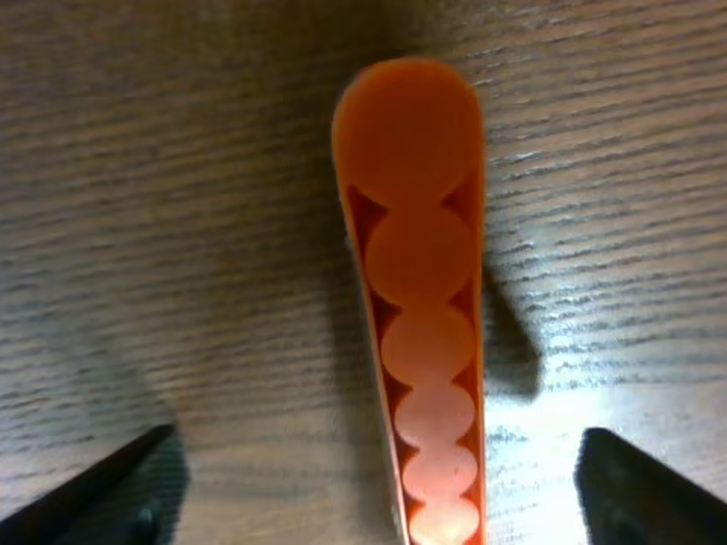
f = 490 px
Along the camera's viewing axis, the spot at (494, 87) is 0.081 meters out.
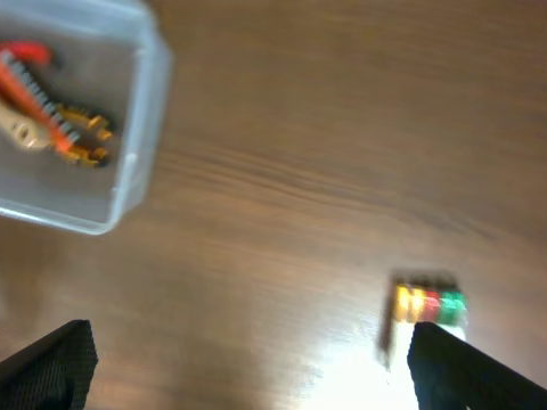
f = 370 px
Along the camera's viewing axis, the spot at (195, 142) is 0.376 meters out.
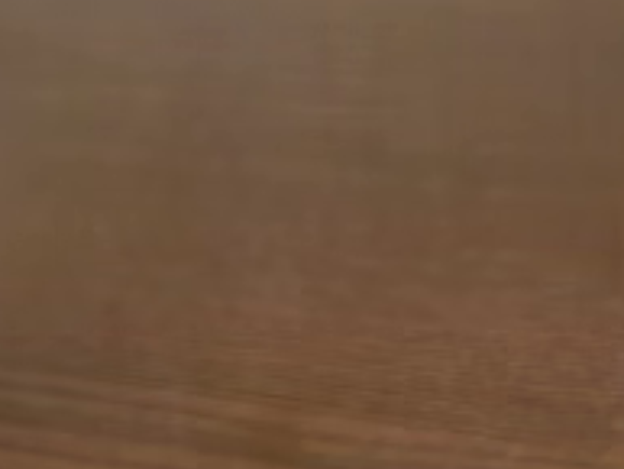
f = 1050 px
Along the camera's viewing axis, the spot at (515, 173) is 0.389 meters out.
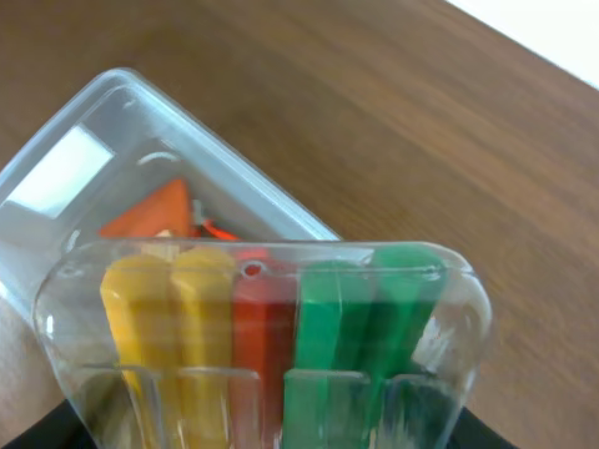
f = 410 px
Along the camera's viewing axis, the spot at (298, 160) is 0.400 meters out.
